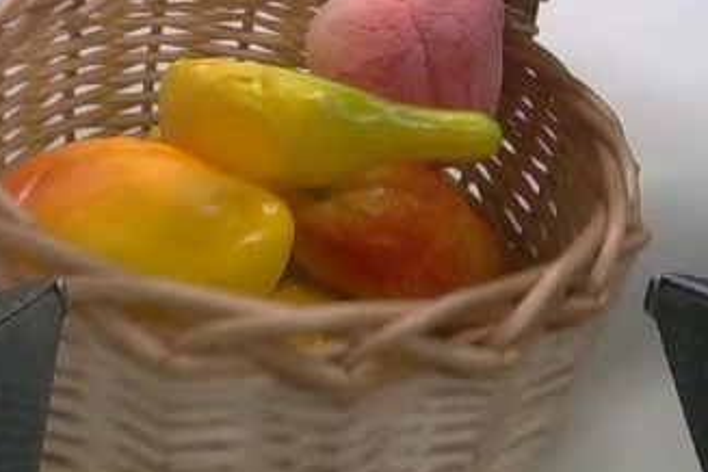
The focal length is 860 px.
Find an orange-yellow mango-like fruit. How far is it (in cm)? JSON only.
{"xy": [143, 208], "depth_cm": 20.4}
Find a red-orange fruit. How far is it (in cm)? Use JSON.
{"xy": [399, 230], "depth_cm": 23.9}
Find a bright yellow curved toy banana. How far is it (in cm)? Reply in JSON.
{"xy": [308, 122], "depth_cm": 21.6}
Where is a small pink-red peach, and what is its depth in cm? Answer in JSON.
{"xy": [408, 37], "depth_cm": 25.1}
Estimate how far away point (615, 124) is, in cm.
23.4
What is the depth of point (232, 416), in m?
0.17
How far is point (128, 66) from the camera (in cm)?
31.3
